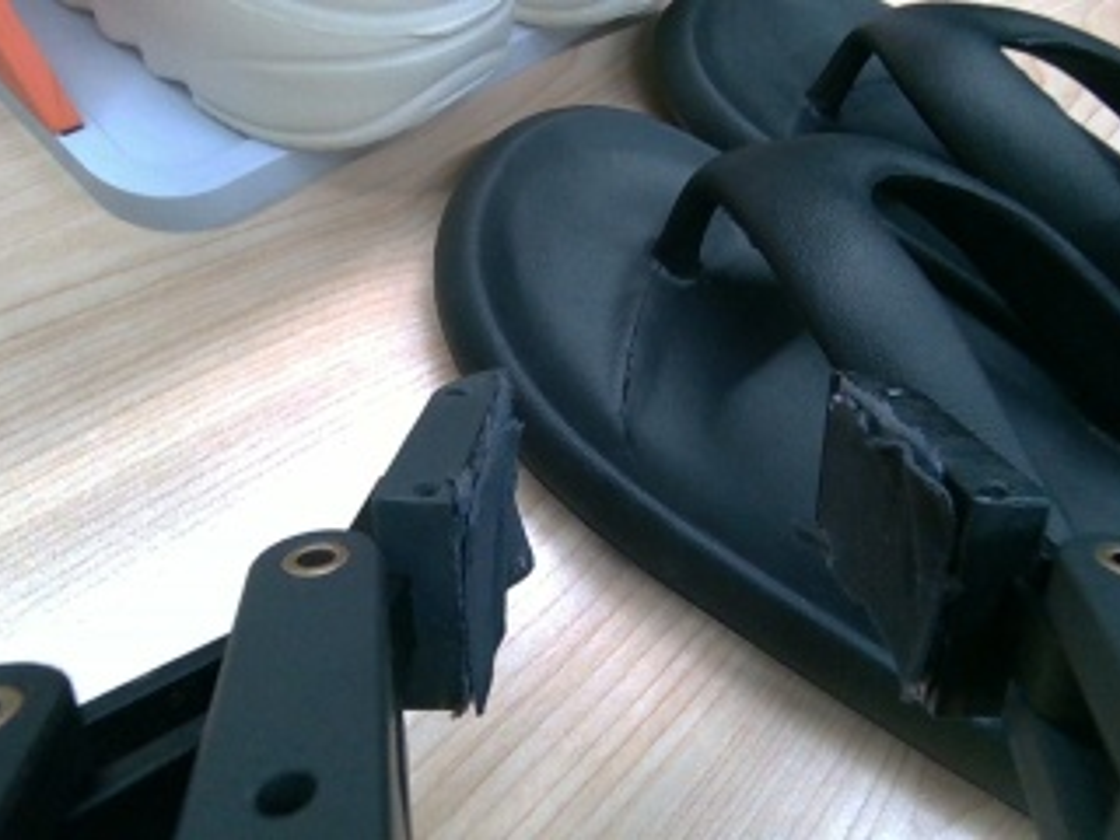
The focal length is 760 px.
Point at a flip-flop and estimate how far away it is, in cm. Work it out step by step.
Location: (670, 337)
Edge pixels: (697, 604), (975, 188)
Size in pixels = √((975 − 697)² + (604 − 188)²) = 500 px
True size ≈ 11.2 cm
Distance from the camera = focal length × true size / size in pixels = 760 × 11.2 / 500 = 17.0 cm
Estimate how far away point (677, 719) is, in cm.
16.1
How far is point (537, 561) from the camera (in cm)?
16.9
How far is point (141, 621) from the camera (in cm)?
14.4
